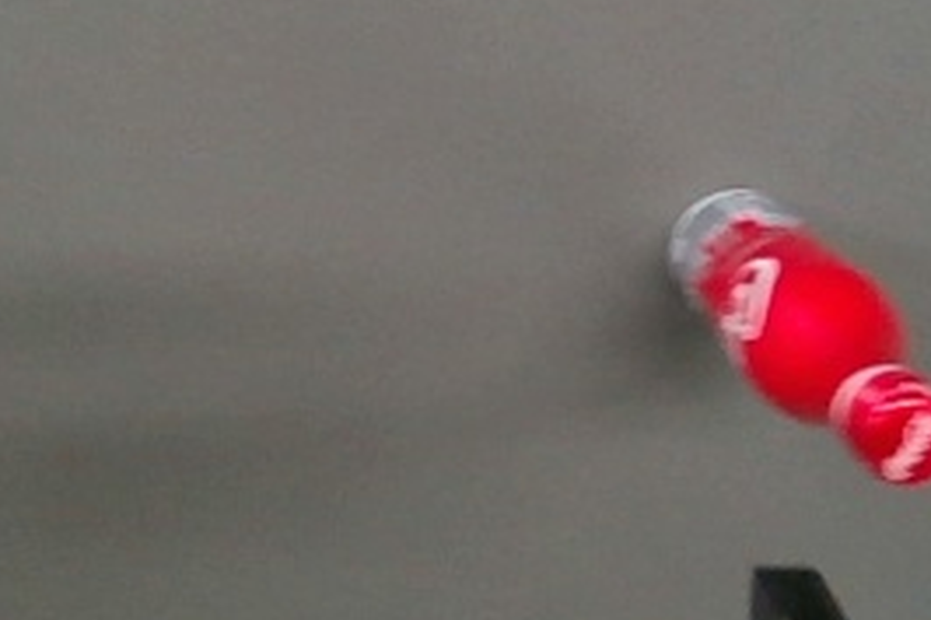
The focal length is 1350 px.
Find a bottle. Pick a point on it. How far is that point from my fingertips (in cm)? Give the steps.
Where the fingertips would meet: at (337, 592), depth ≈ 15.5 cm
Bottle: at (806, 327), depth ≈ 39.8 cm
Forward = object depth - fingertip depth = 39.8 - 15.5 = 24.3 cm
Right of the fingertips ≈ 12.3 cm
Down from the fingertips ≈ 0.6 cm
Total distance = √(forward² + right² + down²) = √(24.3² + 12.3² + 0.6²) = 27.2 cm
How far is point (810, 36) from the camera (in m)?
0.53
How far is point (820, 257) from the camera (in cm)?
43.9
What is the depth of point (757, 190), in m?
0.53
